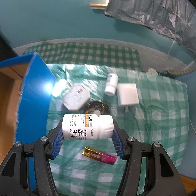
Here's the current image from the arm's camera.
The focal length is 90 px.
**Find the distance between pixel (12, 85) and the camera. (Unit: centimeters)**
22.7

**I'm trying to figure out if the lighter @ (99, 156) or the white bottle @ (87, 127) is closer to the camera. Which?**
white bottle

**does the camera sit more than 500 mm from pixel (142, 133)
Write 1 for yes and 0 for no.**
0

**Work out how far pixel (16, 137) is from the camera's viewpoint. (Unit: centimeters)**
8.9

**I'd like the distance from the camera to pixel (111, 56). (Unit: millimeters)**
676

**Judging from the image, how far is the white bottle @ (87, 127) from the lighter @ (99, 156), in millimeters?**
131

